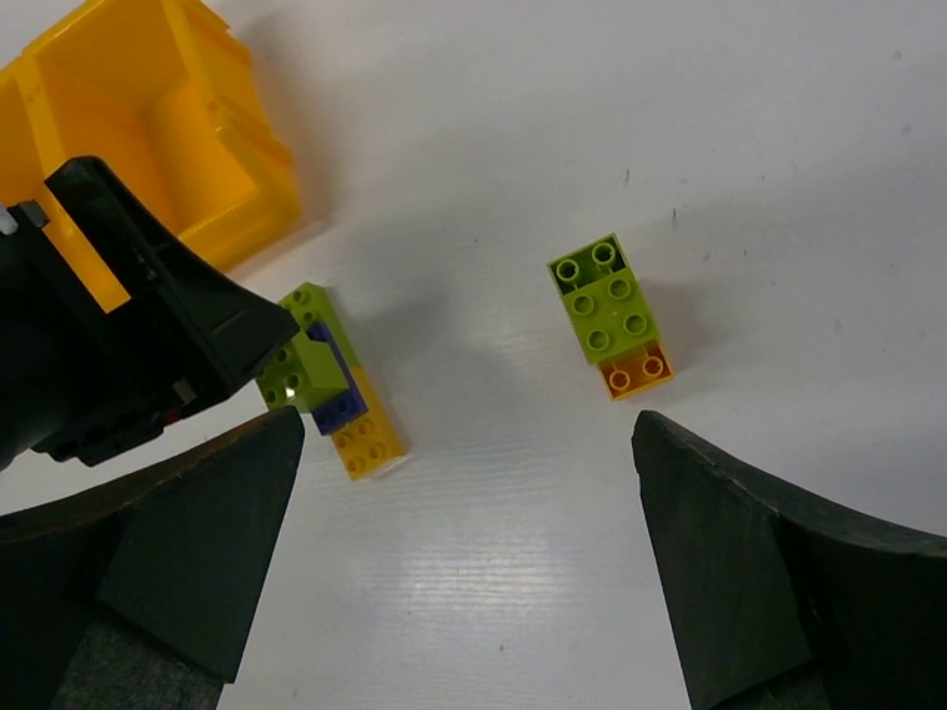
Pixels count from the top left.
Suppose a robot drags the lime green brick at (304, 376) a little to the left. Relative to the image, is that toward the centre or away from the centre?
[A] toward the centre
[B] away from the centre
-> [B] away from the centre
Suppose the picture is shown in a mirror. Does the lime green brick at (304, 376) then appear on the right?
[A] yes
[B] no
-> [A] yes
